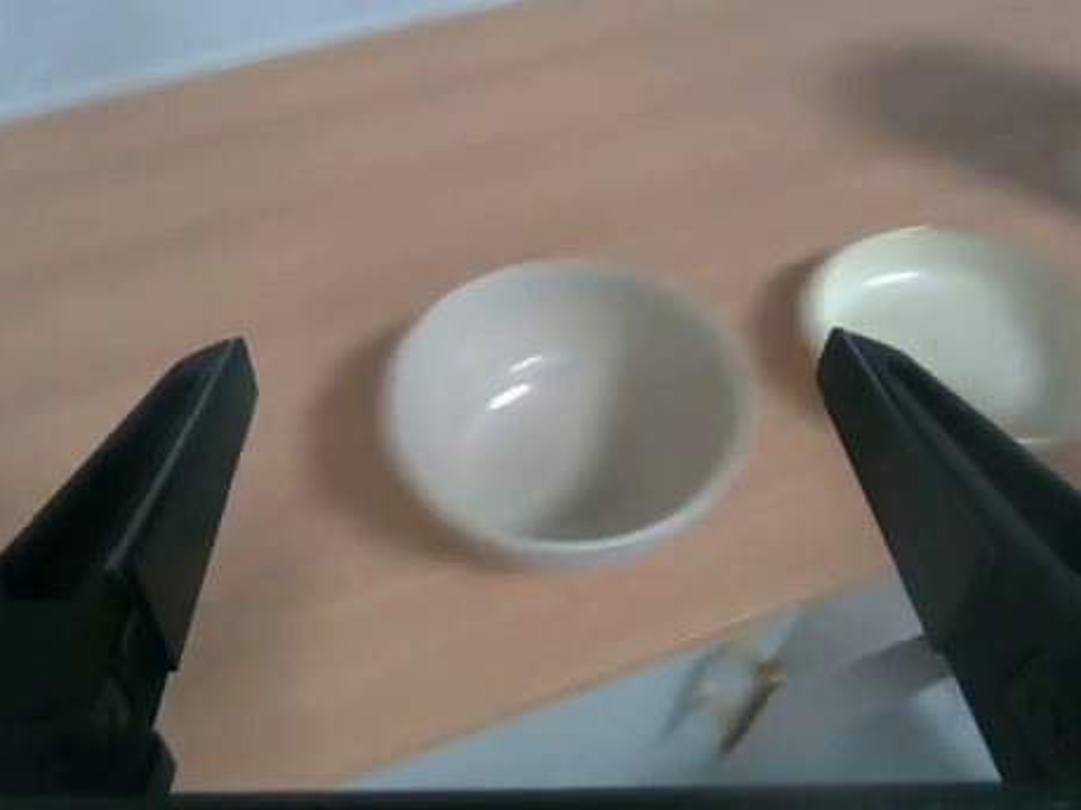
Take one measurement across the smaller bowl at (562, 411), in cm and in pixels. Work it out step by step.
Physical span ≈ 14.0 cm
Endpoints: (395, 352), (732, 472)
Span in the image = √((732 − 395)² + (472 − 352)²) = 358 px
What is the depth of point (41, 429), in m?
0.39
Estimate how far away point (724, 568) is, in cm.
31.6
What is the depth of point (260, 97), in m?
0.61
